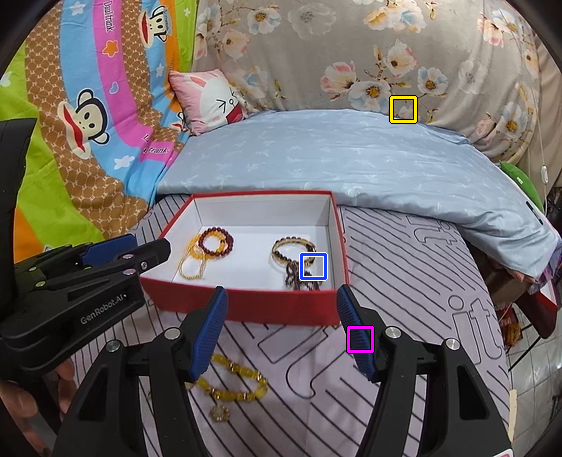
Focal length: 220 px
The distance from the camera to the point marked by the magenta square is 7.7 cm.
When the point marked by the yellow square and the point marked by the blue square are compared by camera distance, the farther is the point marked by the yellow square.
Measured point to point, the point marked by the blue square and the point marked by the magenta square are 21.0 cm apart.
